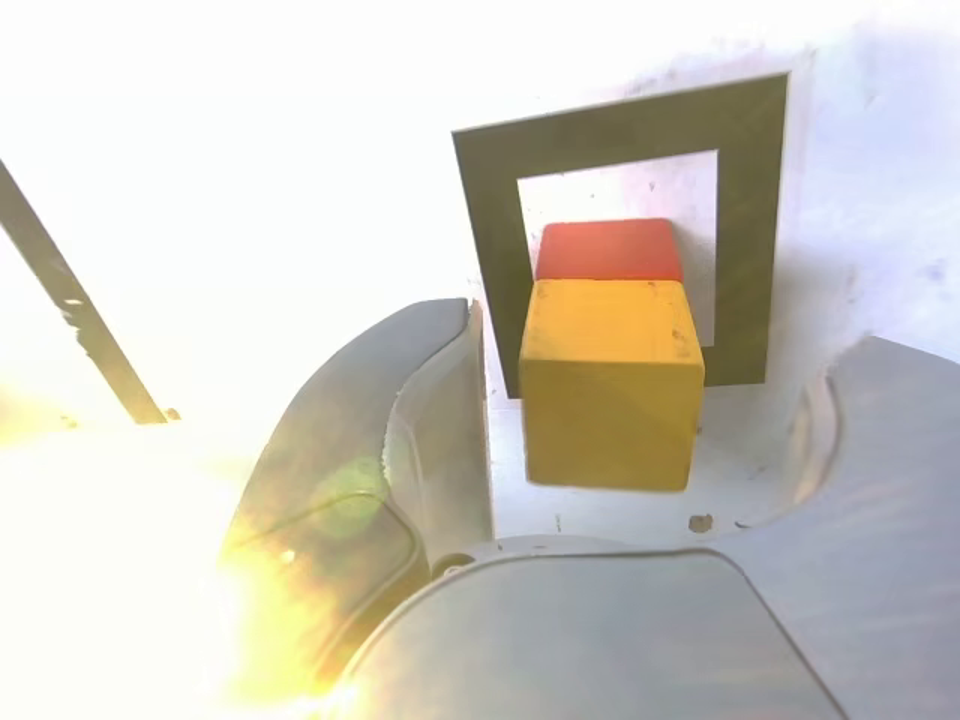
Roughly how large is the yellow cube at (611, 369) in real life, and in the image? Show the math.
Actual span ≈ 5.4 cm
Edges: (610, 487), (613, 281)
Apparent span = √((613 − 610)² + (487 − 281)²) = 206 px
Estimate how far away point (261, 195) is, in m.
0.208
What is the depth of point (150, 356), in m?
0.261
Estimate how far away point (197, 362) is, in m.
0.258
